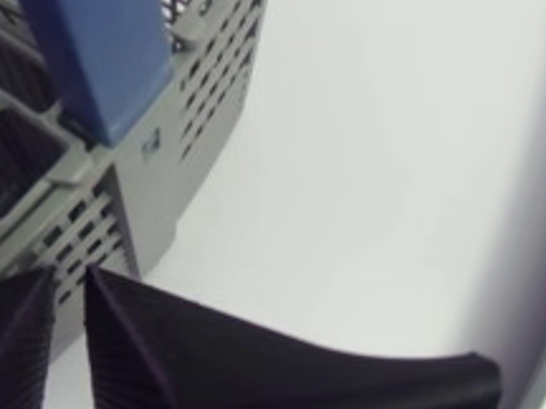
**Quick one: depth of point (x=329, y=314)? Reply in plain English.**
From the viewpoint of this photo, point (x=329, y=314) is 21.2 cm away.

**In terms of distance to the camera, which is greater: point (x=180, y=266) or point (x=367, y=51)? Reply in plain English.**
Between point (x=180, y=266) and point (x=367, y=51), the more distant from the lens is point (x=367, y=51).

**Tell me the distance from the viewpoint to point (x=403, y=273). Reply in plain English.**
The range from the camera to point (x=403, y=273) is 22.1 cm.

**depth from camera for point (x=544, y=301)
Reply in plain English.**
Measured from the camera, point (x=544, y=301) is 22.7 cm away.

